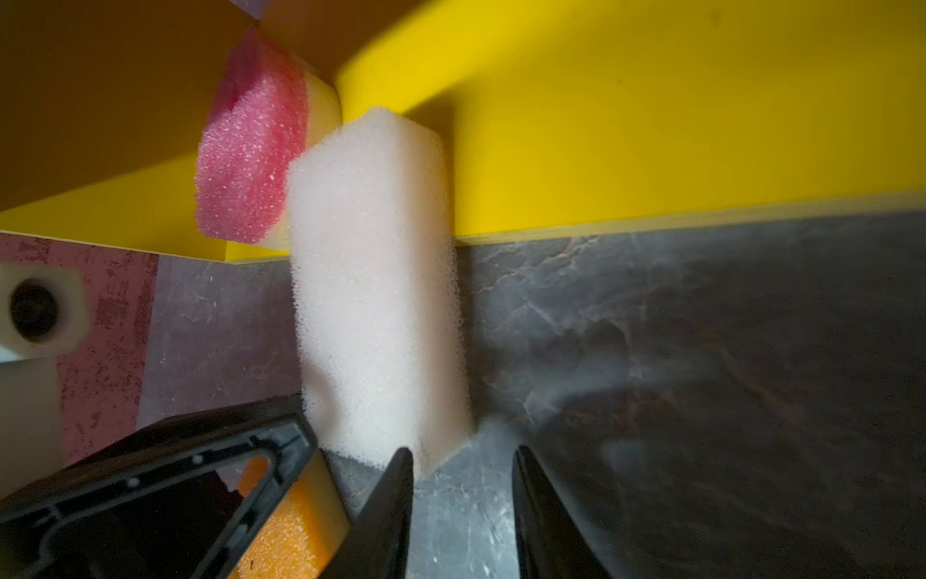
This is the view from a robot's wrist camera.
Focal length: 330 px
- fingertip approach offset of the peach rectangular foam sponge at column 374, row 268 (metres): 0.041
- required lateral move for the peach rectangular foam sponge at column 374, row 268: left
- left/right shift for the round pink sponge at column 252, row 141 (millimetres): 91 to the left
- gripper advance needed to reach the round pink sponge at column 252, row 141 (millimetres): 99
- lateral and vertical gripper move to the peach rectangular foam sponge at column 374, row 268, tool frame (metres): 0.027 to the left, 0.041 up
